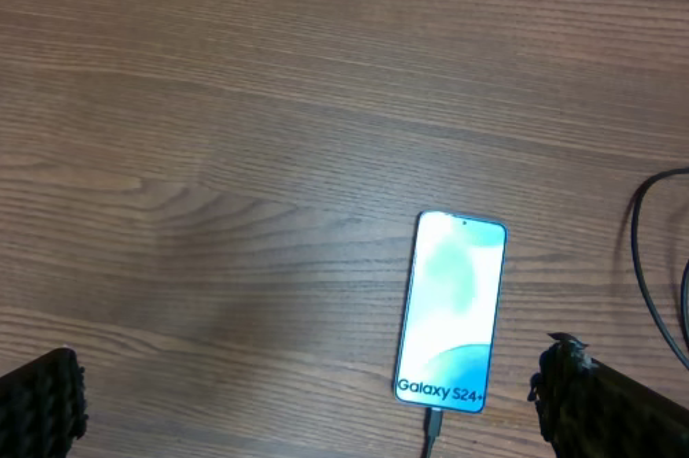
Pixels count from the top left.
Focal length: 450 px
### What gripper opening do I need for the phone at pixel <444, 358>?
7.4 cm.

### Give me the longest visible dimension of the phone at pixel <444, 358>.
15.7 cm.

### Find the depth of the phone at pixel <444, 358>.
36.3 cm.

